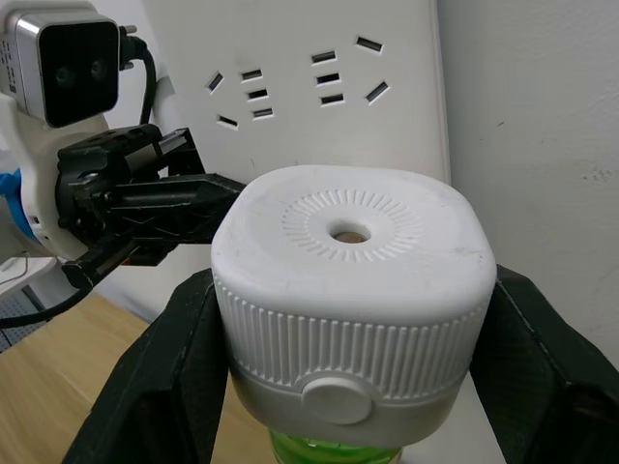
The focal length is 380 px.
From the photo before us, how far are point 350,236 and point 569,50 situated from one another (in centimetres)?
8.8

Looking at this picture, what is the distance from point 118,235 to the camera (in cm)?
14.9

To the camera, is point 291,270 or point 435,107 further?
point 435,107

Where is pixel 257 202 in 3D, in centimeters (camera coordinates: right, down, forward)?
(-1.2, -0.6, 8.7)

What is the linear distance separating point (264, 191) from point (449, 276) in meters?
0.047

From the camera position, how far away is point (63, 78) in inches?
5.52

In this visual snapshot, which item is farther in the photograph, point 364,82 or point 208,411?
point 364,82

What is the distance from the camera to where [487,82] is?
12.3 centimetres

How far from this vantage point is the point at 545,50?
0.112m

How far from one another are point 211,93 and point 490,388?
0.385 ft

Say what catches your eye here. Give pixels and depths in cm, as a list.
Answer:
- sockets (343,72): 10.9 cm

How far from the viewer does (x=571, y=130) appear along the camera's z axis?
0.118 metres

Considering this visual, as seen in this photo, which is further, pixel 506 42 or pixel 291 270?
pixel 506 42

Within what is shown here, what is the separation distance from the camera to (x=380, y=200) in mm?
92

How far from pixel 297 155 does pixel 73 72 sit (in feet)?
0.310

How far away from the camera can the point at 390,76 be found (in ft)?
0.355

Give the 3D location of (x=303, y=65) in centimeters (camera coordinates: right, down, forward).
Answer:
(-0.2, -4.8, 11.0)

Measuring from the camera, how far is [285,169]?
0.101 meters
